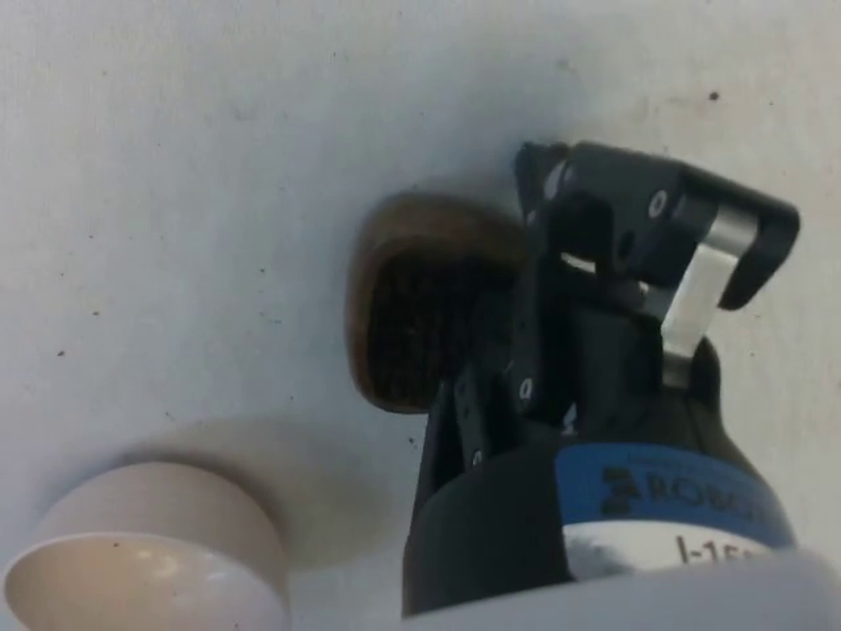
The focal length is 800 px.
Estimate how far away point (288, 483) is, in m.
0.37
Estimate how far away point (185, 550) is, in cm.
38.7
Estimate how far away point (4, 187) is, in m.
0.26
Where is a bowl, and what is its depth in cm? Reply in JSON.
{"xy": [100, 551], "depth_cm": 38.1}
